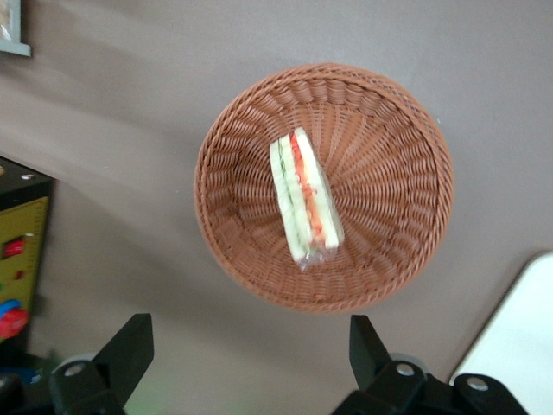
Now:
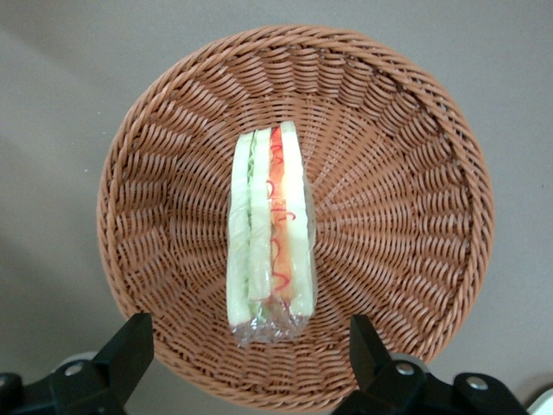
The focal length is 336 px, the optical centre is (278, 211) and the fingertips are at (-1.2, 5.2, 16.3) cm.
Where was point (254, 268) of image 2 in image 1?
[300, 227]
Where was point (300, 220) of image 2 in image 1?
[320, 193]
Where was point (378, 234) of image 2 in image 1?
[378, 184]
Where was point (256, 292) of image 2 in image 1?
[304, 240]
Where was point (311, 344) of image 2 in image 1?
[353, 265]
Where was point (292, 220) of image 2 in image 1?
[315, 194]
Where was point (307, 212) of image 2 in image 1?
[323, 187]
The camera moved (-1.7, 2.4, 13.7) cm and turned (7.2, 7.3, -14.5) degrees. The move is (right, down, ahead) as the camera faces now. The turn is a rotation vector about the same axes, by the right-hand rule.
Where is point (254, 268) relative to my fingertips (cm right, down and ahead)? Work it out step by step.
Match in image 1: (300, 227)
Lens distortion: small
Corrected for the turn = (300, 227) rotated by (-7.2, -7.3, 14.5) degrees = (247, 269)
Parallax in x = 247 − 254 = -7 px, too small to triangulate
Depth by eye ≈ 18.9 cm
Right of the camera = (x − centre x) × depth ÷ focal length = (254 − 278) × 18.9 ÷ 336 = -1.3 cm
Down from the camera = (y − centre y) × depth ÷ focal length = (268 − 211) × 18.9 ÷ 336 = 3.2 cm
From the fingertips = (right, down, depth) − fingertips = (-1.3, 3.2, 18.9) − (-1.2, 5.2, 16.3) = (-0.1, -2.0, 2.6) cm
Would the fingertips close on that exact spot? no
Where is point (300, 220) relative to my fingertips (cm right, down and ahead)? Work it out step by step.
Match in image 1: (320, 193)
Lens distortion: small
Corrected for the turn = (320, 193) rotated by (-7.2, -7.3, 14.5) degrees = (275, 241)
Parallax in x = 275 − 300 = -25 px
Pixels from centre = 275 − 278 = -3 px
Depth = (focal length × move right − pixels from centre × move ahead) ÷ parallax = (336 × (-1.7) − (-3) × 13.7) ÷ (-25) = (-571.2 − (-41.1)) ÷ (-25) = -530.1 ÷ (-25) = 21.2 cm
Right of the camera = (x − centre x) × depth ÷ focal length = (300 − 278) × 21.2 ÷ 336 = 1.4 cm
Down from the camera = (y − centre y) × depth ÷ focal length = (220 − 211) × 21.2 ÷ 336 = 0.6 cm
From the fingertips = (right, down, depth) − fingertips = (1.4, 0.6, 21.2) − (-1.2, 5.2, 16.3) = (2.6, -4.6, 4.9) cm
Would the fingertips close on that exact spot? no
